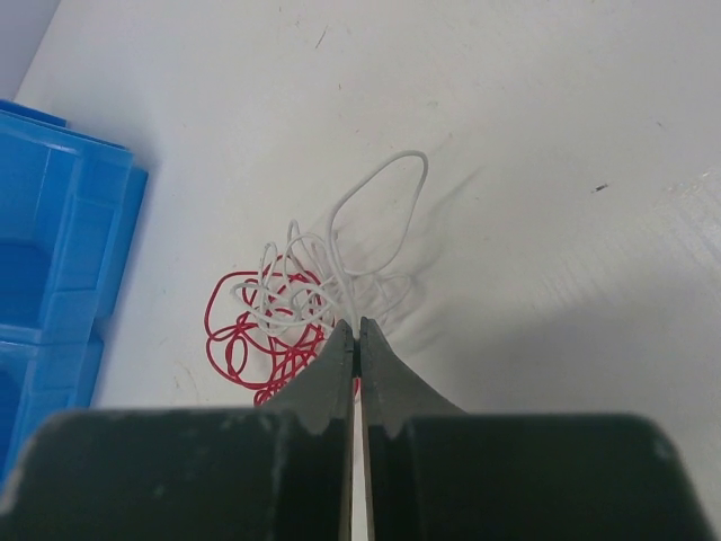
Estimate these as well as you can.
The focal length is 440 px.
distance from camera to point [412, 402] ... 8.0 cm
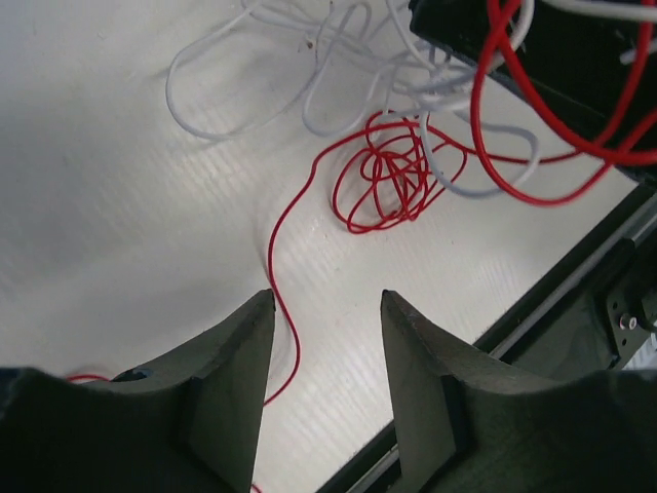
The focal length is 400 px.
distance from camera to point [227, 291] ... 18.7 cm
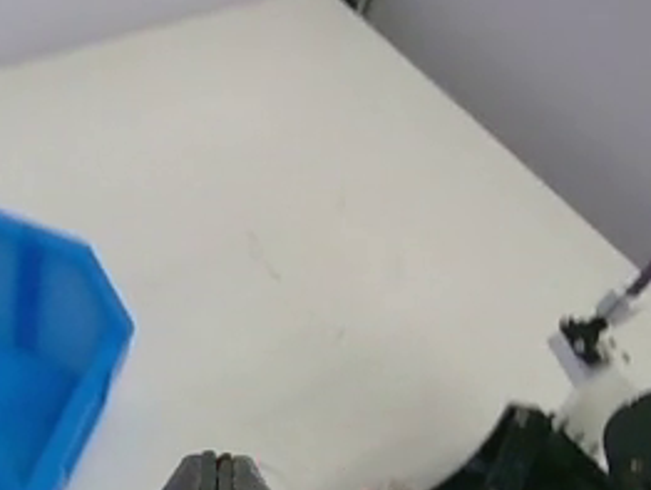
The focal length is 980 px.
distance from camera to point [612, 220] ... 91.8 cm
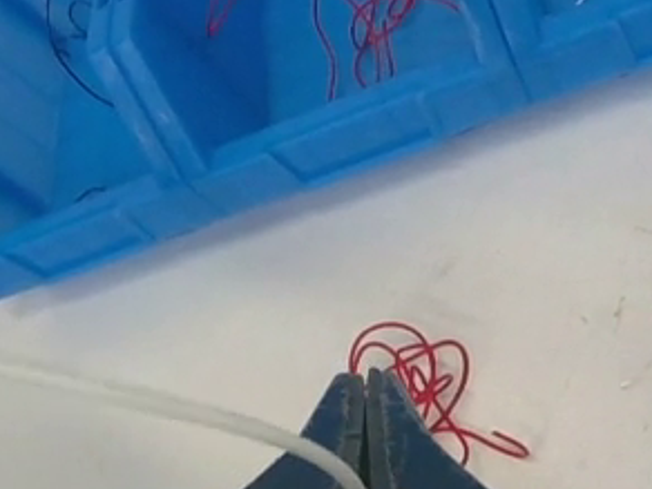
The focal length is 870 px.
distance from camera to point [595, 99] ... 37.8 cm
